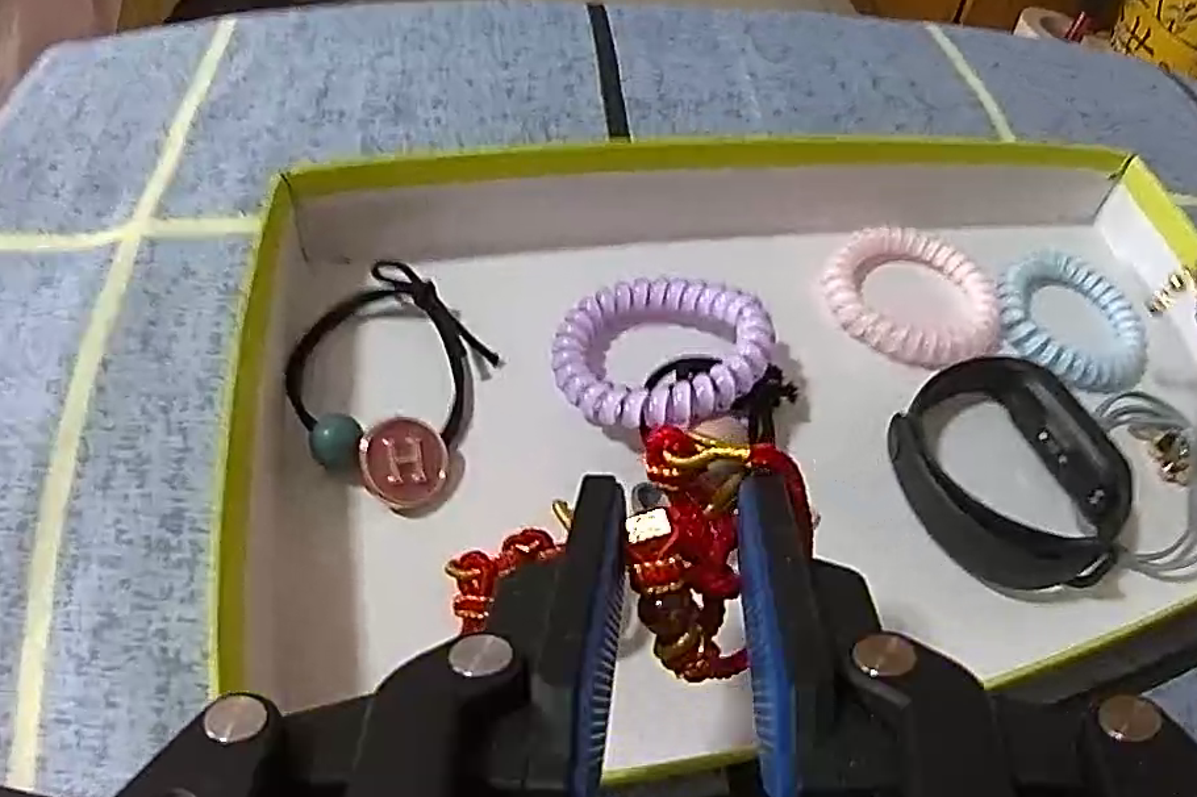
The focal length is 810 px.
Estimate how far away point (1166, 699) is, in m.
0.154
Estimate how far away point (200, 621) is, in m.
0.140
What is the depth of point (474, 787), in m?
0.064
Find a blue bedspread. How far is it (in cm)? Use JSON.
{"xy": [34, 641], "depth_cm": 12.4}
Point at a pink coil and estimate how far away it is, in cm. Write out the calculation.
Location: (970, 332)
Opposite edges: (832, 257), (998, 340)
Apparent span = sqrt((998 - 832)**2 + (340 - 257)**2) = 186 px
Actual span ~ 5.4 cm
Distance = focal length * actual span / apparent span = 810 * 5.4 / 186 = 23.5 cm
